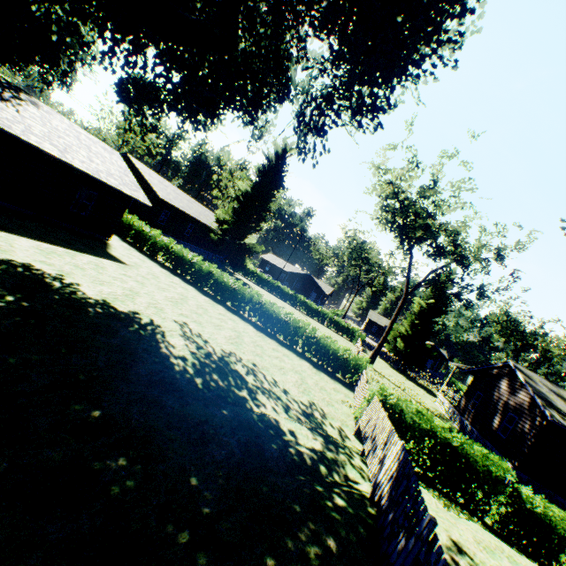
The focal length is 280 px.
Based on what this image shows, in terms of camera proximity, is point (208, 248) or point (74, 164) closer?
point (74, 164)

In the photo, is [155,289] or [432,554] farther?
[155,289]

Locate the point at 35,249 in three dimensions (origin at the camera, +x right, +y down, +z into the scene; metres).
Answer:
(-10.05, -1.35, 11.51)

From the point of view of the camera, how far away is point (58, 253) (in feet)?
41.0

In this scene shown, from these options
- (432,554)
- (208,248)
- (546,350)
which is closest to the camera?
(432,554)

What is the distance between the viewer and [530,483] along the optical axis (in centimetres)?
1555

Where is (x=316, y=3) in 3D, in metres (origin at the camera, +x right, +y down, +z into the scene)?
(1.49, -12.56, 12.74)

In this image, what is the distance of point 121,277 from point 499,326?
64.6 meters

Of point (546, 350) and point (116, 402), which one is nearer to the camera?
point (116, 402)

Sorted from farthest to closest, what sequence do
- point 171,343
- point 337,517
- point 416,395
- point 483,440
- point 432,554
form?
point 416,395 > point 483,440 > point 171,343 > point 337,517 > point 432,554

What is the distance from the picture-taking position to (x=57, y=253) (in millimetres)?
12445

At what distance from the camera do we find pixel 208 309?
17.0 metres

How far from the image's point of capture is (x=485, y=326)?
7375 cm

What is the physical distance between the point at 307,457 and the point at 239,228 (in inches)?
1325

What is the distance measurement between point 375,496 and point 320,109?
1396cm

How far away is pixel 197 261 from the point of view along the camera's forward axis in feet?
70.5

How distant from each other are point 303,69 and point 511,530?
22.2m

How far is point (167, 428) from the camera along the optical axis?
5.58 metres

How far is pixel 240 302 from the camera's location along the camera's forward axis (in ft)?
66.4

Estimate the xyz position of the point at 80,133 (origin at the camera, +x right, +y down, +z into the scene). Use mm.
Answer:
(-13481, -9956, 18797)

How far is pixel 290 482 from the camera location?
5.61 metres

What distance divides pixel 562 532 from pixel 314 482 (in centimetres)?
933

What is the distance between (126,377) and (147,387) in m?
0.61
